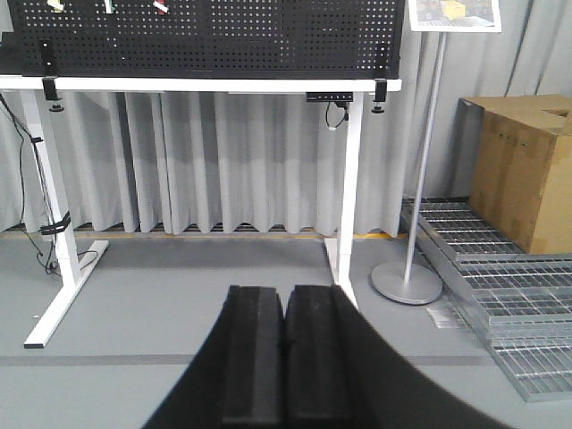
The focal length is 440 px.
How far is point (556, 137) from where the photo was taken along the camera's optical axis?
145.8cm

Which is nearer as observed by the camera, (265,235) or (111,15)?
(111,15)

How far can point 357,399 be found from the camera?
2.90 inches

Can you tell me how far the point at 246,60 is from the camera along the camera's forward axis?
1192 millimetres

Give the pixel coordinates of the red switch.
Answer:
(162, 6)

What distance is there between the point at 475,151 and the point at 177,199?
4.816 feet

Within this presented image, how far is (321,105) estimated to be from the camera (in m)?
1.891

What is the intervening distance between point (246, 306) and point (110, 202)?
7.131 feet

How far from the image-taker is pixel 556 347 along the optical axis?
4.706ft

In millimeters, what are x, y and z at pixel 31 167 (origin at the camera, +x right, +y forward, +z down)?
(-1132, 2004, -151)

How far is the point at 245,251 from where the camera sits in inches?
80.40

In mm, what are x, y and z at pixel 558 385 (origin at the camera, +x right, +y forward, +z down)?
(797, 1298, 538)

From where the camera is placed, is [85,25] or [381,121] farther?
[381,121]

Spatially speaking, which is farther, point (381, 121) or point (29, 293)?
point (381, 121)

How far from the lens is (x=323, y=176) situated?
2.042m

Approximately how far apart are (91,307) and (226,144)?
2.788 feet

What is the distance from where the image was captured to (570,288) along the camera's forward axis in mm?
1540

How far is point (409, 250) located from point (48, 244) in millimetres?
1606
